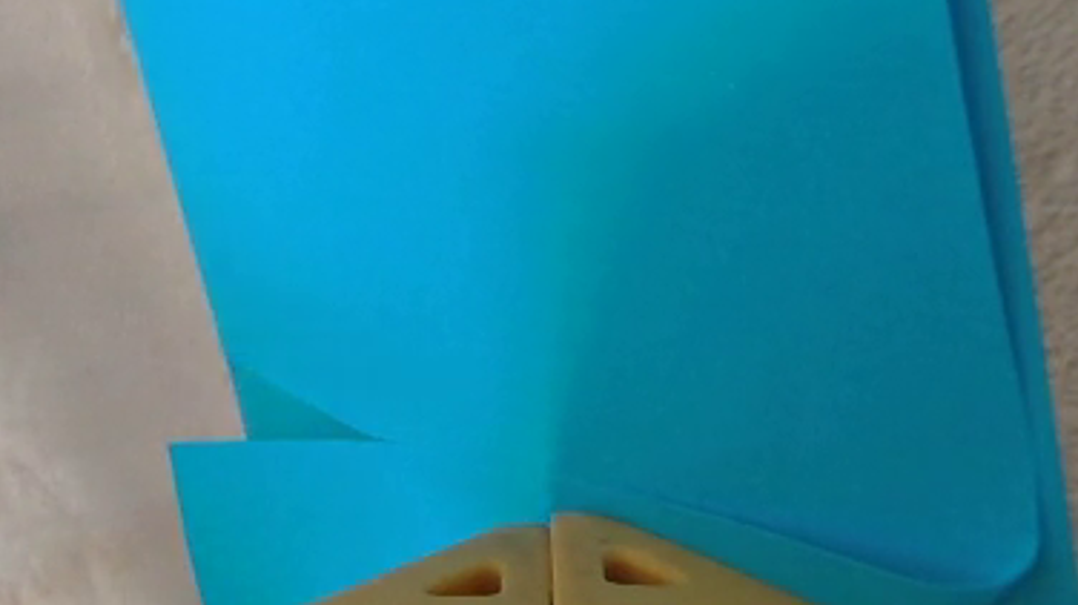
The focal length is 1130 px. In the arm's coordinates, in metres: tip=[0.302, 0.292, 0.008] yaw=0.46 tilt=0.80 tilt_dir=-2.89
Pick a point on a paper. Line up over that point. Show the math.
Paper: pixel (537, 1)
Spot straight below the gripper: (571, 567)
Offset right in the picture ~ -0.002 m
Offset up in the picture ~ 0.048 m
Picture right, in the arm's axes = (cos(yaw), sin(yaw)) = (cos(0.46), sin(0.46)) = (0.896, 0.444)
Picture up, in the arm's axes = (-sin(yaw), cos(yaw)) = (-0.444, 0.896)
Move = offset right * picture right + offset up * picture up = -0.002 * (0.896, 0.444) + 0.048 * (-0.444, 0.896) = (-0.023, 0.042) m
New position = tip + move = (0.302, 0.292) + (-0.023, 0.042) = (0.279, 0.334) m
Distance to move = sqrt((-0.023)**2 + 0.042**2) = 0.048 m
Lined up to begin with (within 0.02 m)? 0.048 >= 0.02, so no
